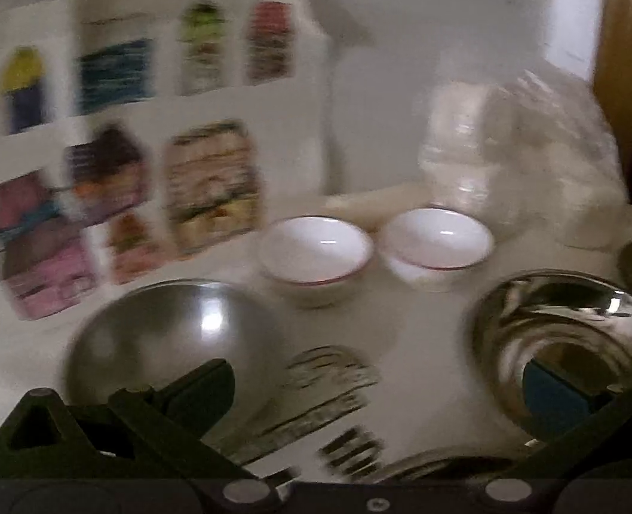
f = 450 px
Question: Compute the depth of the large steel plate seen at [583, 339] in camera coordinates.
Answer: 10.3 in

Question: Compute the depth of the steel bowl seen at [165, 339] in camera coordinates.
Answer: 9.8 in

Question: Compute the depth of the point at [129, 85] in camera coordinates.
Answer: 10.4 in

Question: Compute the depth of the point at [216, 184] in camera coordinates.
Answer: 13.3 in

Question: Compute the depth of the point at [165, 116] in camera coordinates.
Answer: 11.4 in

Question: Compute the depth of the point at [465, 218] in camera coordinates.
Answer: 13.8 in

